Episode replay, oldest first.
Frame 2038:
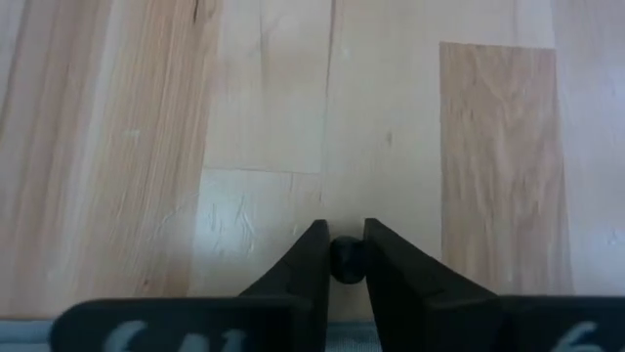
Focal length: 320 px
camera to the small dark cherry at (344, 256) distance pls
Depth: 9.8 cm.
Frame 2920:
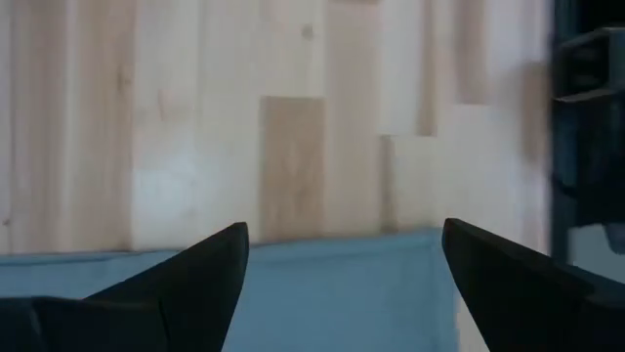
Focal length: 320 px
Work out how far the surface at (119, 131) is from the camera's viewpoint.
21.3 cm from the camera.
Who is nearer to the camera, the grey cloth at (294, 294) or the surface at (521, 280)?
The surface at (521, 280) is closer.
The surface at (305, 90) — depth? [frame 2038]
Somewhere near 11.5 cm.
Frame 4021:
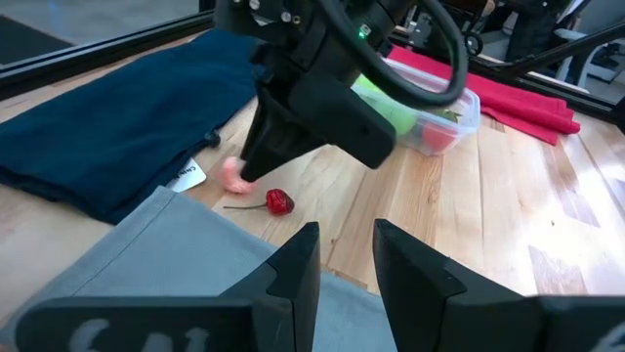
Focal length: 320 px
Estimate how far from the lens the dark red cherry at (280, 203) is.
About 24.9 cm.
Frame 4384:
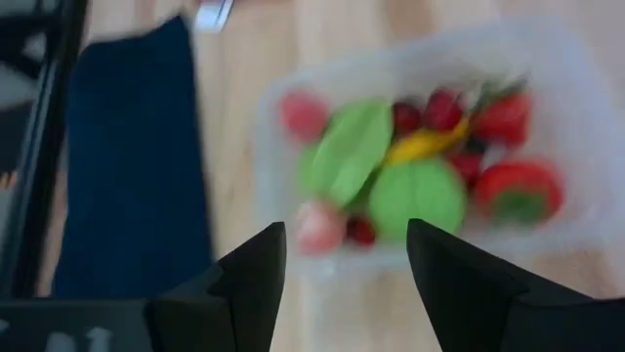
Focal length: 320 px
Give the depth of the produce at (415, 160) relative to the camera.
That's 17.5 cm.
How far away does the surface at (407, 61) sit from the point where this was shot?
Somewhere near 23.2 cm.
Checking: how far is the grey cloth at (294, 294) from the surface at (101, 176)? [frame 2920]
Roughly 15.4 cm in a straight line.
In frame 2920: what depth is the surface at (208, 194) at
That's 22.0 cm.
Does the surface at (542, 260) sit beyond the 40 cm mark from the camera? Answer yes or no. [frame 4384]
no
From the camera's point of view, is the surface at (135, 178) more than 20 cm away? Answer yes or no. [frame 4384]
yes
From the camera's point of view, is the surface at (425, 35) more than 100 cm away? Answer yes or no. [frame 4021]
no
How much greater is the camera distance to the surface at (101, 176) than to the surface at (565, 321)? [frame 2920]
Close to 15.2 cm.
